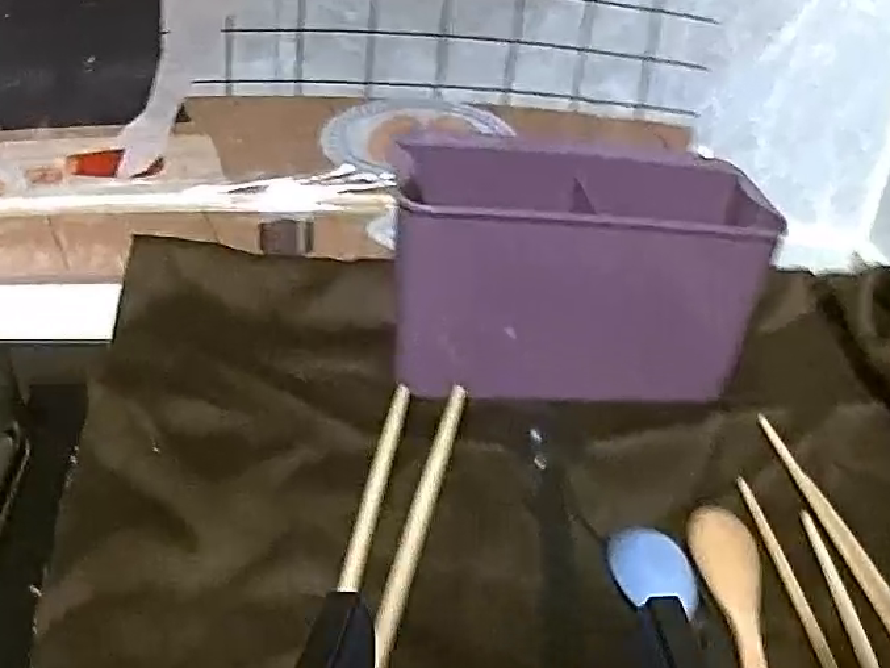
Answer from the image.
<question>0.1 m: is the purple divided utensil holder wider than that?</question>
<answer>Yes.</answer>
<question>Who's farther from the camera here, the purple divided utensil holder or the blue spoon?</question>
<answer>The purple divided utensil holder.</answer>
